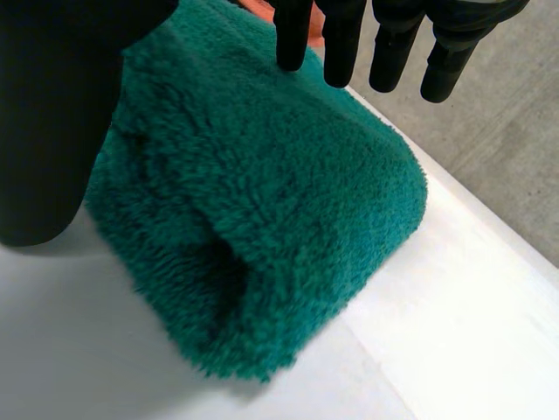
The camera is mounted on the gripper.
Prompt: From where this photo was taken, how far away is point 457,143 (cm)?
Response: about 59.9 centimetres

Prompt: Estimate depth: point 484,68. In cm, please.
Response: about 56.8 centimetres

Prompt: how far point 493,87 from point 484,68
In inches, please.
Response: about 1.4 inches

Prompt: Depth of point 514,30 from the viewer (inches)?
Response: about 21.2 inches

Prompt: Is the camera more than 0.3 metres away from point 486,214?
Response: yes

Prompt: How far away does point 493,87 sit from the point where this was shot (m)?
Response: about 0.560 metres

